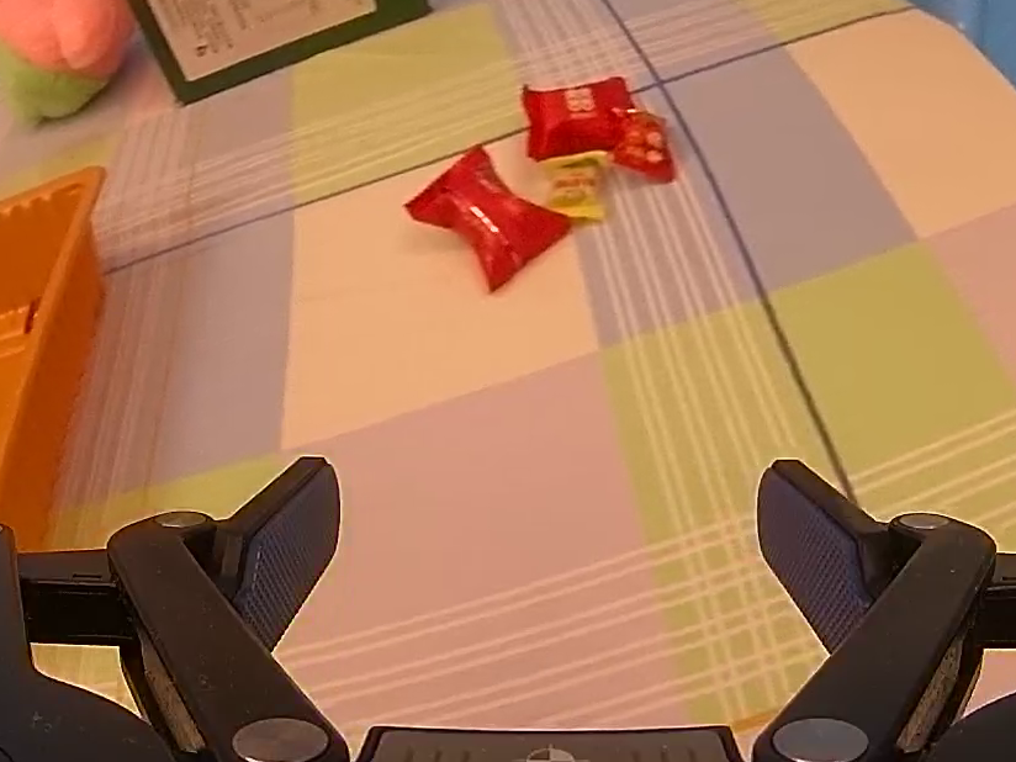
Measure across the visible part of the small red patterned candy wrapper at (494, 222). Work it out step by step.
True size: about 6.3 cm
Endpoints: (442, 174), (533, 258)
Size in the image = sqrt((533 - 442)^2 + (258 - 174)^2) = 124 px
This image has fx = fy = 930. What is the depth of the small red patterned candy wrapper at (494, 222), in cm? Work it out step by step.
Distance from the camera = focal length * true size / size in the image = 930 * 6.3 / 124 = 47.2 cm
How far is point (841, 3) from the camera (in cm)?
54.1
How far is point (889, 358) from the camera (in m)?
0.349
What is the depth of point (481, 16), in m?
0.637
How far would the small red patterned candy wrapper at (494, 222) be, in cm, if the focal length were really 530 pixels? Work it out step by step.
Distance from the camera = focal length * true size / size in the image = 530 * 6.3 / 124 = 26.9 cm
